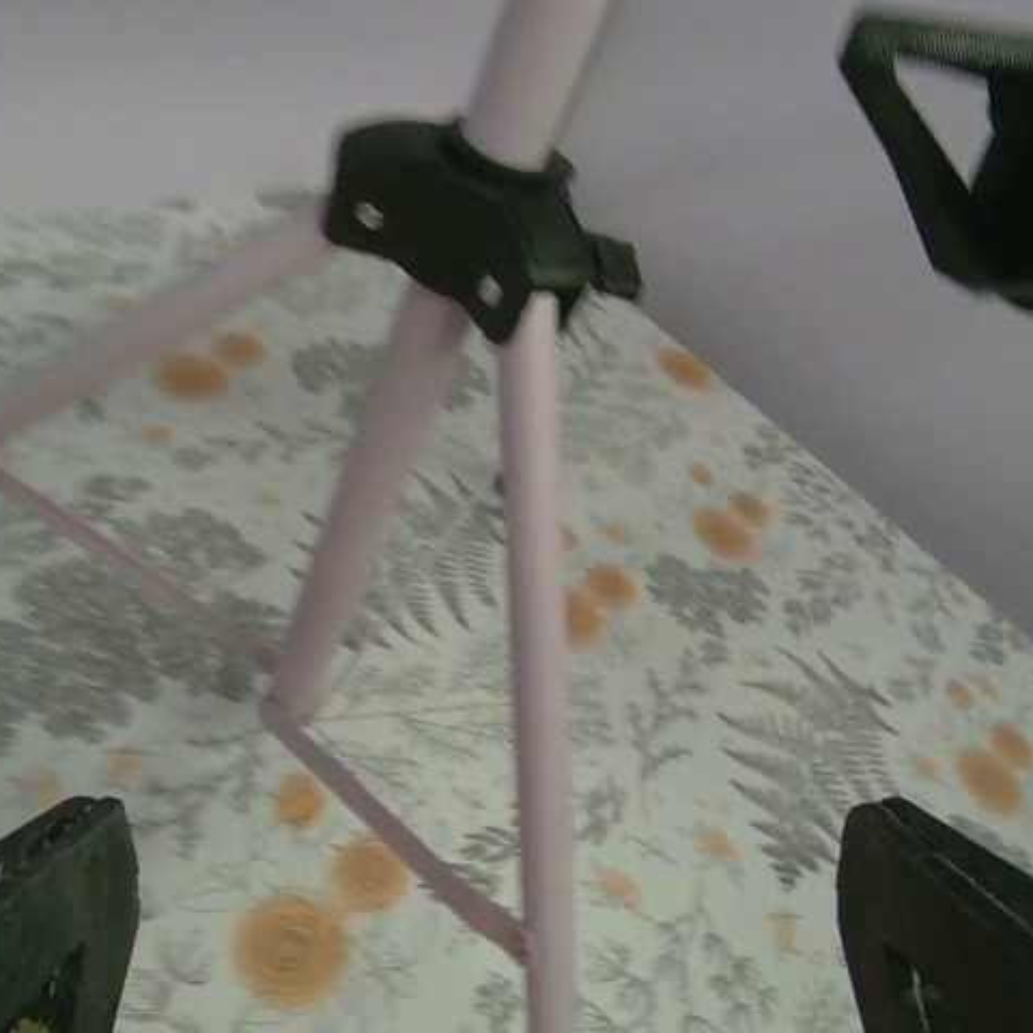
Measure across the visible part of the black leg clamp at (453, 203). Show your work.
Actual size ≈ 6.3 cm
Edges: (343, 135), (597, 292)
Size in the image = √((597 - 343)² + (292 - 135)²) = 299 px
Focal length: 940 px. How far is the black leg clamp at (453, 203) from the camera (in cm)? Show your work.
Depth = focal length · actual size / size in the image = 940 · 6.3 / 299 = 19.8 cm
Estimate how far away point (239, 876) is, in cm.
33.5
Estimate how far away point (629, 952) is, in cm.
36.5
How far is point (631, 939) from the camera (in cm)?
36.9
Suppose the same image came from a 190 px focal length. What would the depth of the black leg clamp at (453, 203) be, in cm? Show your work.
Depth = focal length · actual size / size in the image = 190 · 6.3 / 299 = 4.0 cm
